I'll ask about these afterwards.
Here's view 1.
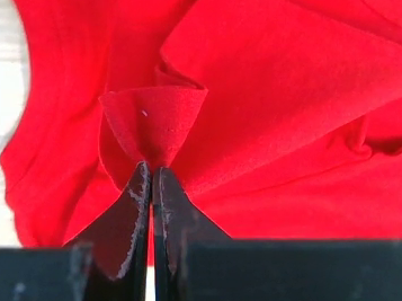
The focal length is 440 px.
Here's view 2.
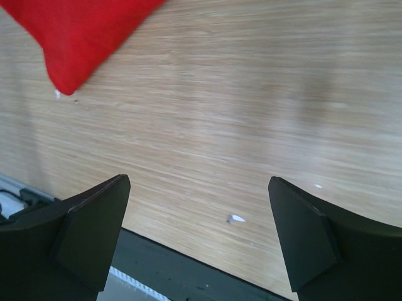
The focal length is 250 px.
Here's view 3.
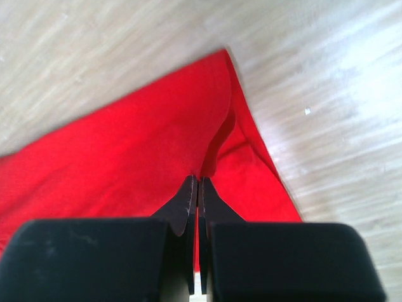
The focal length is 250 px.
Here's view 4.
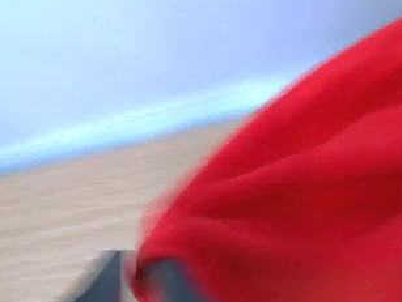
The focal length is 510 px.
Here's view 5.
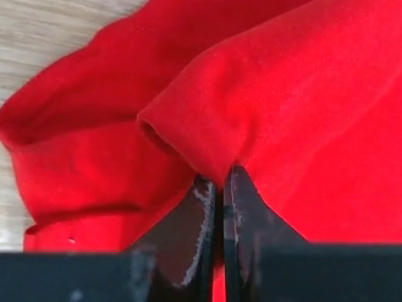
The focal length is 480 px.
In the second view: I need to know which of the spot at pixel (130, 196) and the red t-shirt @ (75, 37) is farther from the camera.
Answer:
The spot at pixel (130, 196).
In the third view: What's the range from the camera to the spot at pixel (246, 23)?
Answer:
7 inches.
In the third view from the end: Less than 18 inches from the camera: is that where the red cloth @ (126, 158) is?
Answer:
Yes.
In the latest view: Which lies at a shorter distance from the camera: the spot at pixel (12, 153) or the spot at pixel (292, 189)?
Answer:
The spot at pixel (12, 153).
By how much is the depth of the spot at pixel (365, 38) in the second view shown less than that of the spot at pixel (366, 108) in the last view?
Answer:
2 inches.
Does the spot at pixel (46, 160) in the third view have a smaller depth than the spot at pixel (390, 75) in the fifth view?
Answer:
No.
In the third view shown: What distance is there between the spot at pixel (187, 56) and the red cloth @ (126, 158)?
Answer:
5 inches.
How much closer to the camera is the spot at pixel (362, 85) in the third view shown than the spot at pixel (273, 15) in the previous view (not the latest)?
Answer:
14 inches.
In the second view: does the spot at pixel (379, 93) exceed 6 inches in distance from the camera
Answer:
Yes.
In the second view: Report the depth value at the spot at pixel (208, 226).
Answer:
13 inches.
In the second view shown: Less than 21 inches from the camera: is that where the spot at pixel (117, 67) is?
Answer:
Yes.
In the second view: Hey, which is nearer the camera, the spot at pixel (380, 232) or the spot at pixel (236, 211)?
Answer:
The spot at pixel (380, 232).
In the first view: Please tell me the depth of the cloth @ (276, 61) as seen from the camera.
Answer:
11 inches.
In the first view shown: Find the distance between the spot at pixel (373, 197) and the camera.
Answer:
14 inches.
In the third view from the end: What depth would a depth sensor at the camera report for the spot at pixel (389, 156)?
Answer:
8 inches.
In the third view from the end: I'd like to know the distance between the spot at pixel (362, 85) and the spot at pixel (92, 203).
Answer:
12 inches.
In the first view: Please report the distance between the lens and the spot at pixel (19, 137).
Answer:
10 inches.
